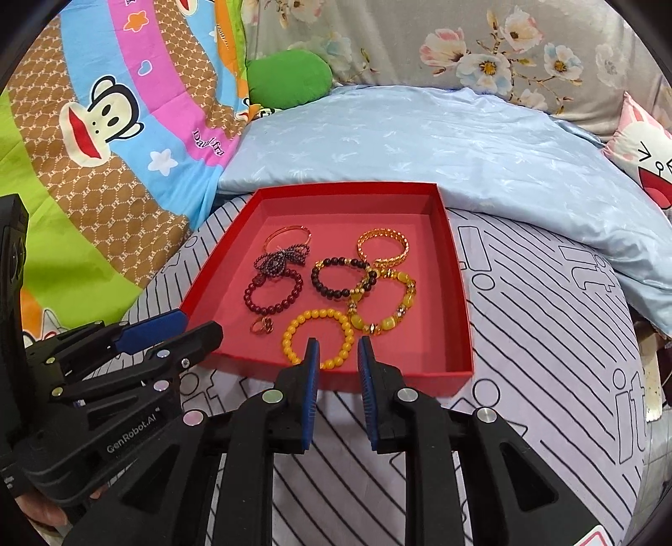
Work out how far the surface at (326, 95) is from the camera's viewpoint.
81.6 centimetres

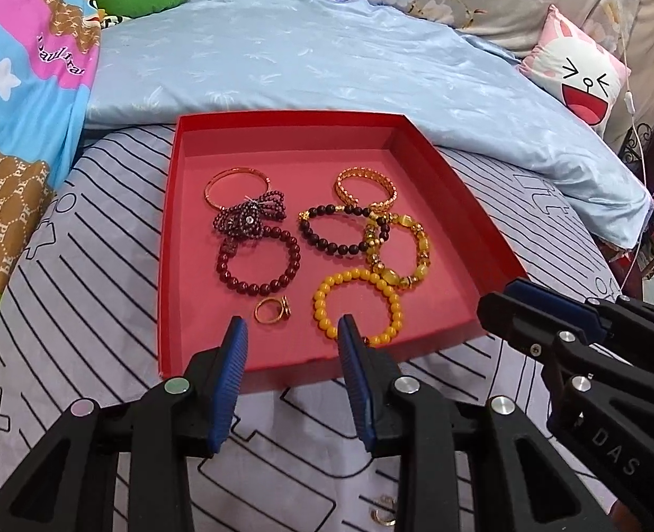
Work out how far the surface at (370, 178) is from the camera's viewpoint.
31.8 centimetres

